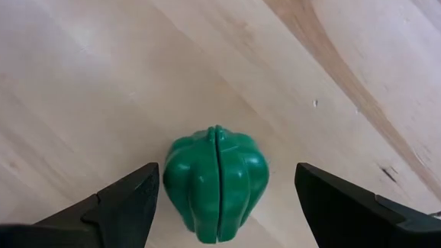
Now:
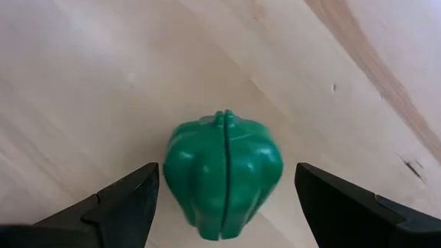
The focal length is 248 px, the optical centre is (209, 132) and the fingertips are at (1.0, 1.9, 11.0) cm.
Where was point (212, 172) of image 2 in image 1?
[207, 181]
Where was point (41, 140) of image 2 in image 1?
[47, 152]
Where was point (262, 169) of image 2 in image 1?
[250, 177]
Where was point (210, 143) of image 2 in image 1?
[203, 155]
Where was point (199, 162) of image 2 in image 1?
[195, 172]
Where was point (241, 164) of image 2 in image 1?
[232, 173]
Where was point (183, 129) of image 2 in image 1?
[179, 144]
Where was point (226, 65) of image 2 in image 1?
[217, 84]
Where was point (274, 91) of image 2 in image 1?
[262, 106]
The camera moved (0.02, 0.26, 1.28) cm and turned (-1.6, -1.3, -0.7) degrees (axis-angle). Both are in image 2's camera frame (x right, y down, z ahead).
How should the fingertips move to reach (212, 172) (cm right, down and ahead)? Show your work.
Match in image 1: (207, 181)
Lens distortion: small
Corrected for the turn = (207, 181) rotated by (1.6, 1.3, 0.7) degrees = (212, 174)
Disparity in y = 174 - 172 = 2 px, too small to triangulate
Depth ~ 9.1 cm
Right of the camera = (x - centre x) * depth / focal length = (212 - 209) * 9.1 / 248 = 0.1 cm
Down from the camera = (y - centre y) * depth / focal length = (172 - 132) * 9.1 / 248 = 1.5 cm
From the fingertips = (right, down, depth) - fingertips = (0.1, 1.5, 9.1) - (1.0, 1.9, 11.0) = (-0.9, -0.4, -1.9) cm
Between the fingers? maybe
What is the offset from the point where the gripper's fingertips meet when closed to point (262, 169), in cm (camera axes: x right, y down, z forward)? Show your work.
Match in image 1: (250, 177)
Lens distortion: small
Corrected for the turn = (250, 177) rotated by (1.6, 1.3, 0.7) degrees = (255, 171)
Disparity in x = 255 - 262 = -7 px, too small to triangulate
Depth ~ 9.5 cm
Right of the camera = (x - centre x) * depth / focal length = (262 - 209) * 9.5 / 248 = 2.0 cm
Down from the camera = (y - centre y) * depth / focal length = (169 - 132) * 9.5 / 248 = 1.4 cm
From the fingertips = (right, down, depth) - fingertips = (2.0, 1.4, 9.5) - (1.0, 1.9, 11.0) = (1.0, -0.5, -1.5) cm
Between the fingers? yes
